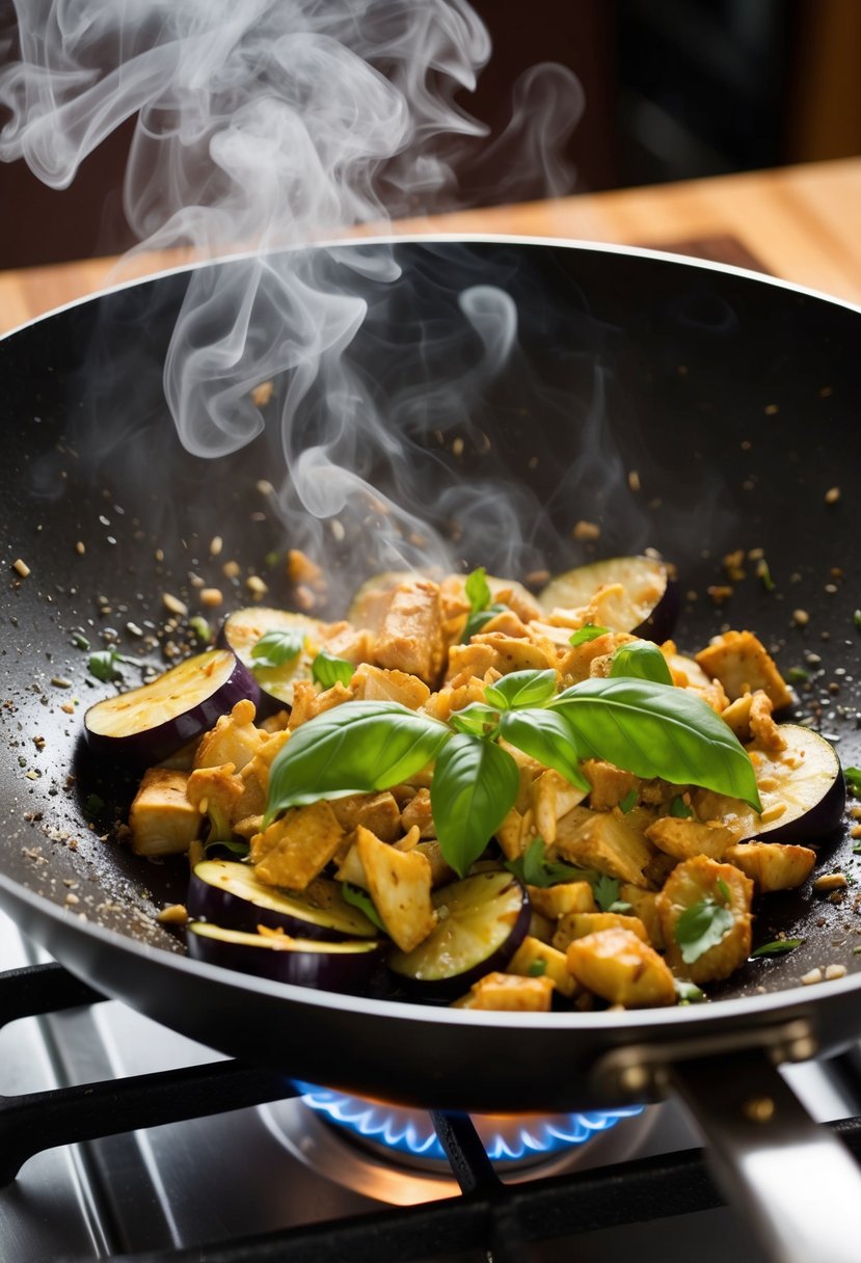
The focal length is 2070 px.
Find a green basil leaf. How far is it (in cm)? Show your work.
Location: (660, 734)
Edge pixels: (561, 694), (755, 777)
Apparent size = sqrt((755 - 561)^2 + (777 - 694)^2) = 211 px
Real size: about 5.7 cm
Distance = focal length * real size / apparent size = 2070 * 5.7 / 211 = 55.9 cm
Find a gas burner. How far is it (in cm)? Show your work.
Location: (416, 1151)
Edge pixels: (269, 1128), (640, 1144)
Apparent size = sqrt((640 - 269)^2 + (1144 - 1128)^2) = 371 px
Real size: about 10.0 cm
Distance = focal length * real size / apparent size = 2070 * 10.0 / 371 = 55.8 cm
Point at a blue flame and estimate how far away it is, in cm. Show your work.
Location: (428, 1144)
Edge pixels: (302, 1098), (640, 1112)
Apparent size = sqrt((640 - 302)^2 + (1112 - 1098)^2) = 338 px
Real size: about 9.1 cm
Distance = focal length * real size / apparent size = 2070 * 9.1 / 338 = 55.7 cm
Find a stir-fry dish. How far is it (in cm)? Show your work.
Location: (478, 789)
Edge pixels: (92, 746), (843, 802)
Apparent size = sqrt((843 - 92)^2 + (802 - 746)^2) = 753 px
Real size: about 20.9 cm
Distance = focal length * real size / apparent size = 2070 * 20.9 / 753 = 57.5 cm
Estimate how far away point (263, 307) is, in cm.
72.5
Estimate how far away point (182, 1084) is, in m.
0.542
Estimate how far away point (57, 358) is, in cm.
67.1
